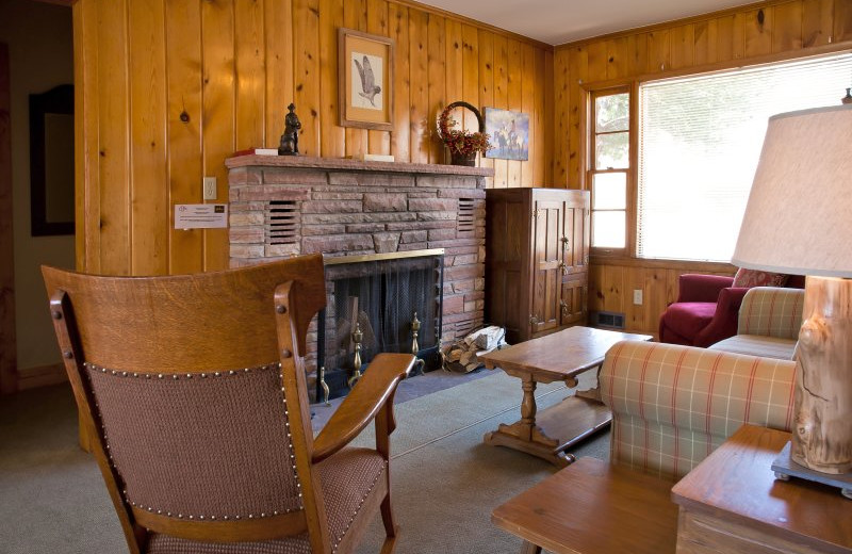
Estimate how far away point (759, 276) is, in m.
4.04
